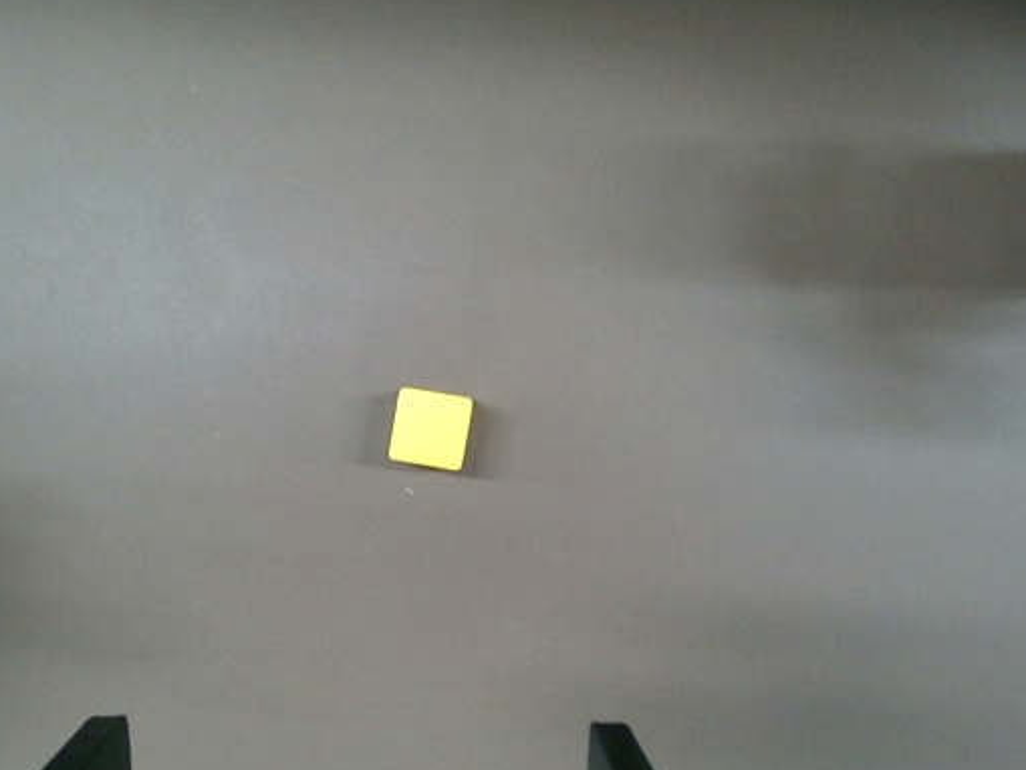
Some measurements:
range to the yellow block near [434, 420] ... 52 cm.
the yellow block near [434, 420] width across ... 5 cm.
